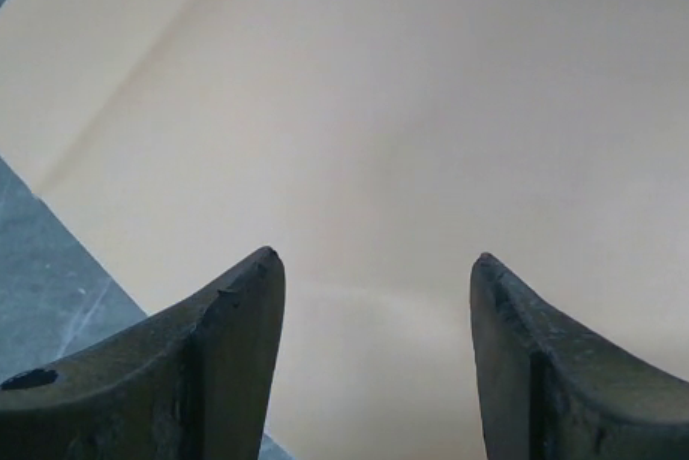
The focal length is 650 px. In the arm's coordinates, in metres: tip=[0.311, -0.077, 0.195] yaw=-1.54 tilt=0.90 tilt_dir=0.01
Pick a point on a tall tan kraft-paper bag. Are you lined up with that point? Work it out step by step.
Tall tan kraft-paper bag: pixel (391, 47)
Spot straight below the gripper: (379, 236)
Offset right in the picture ≈ 0.004 m
Offset up in the picture ≈ 0.069 m
Picture right, in the arm's axes = (cos(yaw), sin(yaw)) = (cos(-1.54), sin(-1.54)) = (0.031, -1.000)
Picture up, in the arm's axes = (-sin(yaw), cos(yaw)) = (1.000, 0.031)
Move = offset right · picture right + offset up · picture up = 0.004 · (0.031, -1.000) + 0.069 · (1.000, 0.031) = (0.069, -0.002) m
Goal = tip + move = (0.311, -0.077) + (0.069, -0.002) = (0.380, -0.079) m
Length of the move = √(0.069² + (-0.002)²) = 0.069 m
Lined up (within 0.02 m)? 0.069 ≥ 0.02, so no
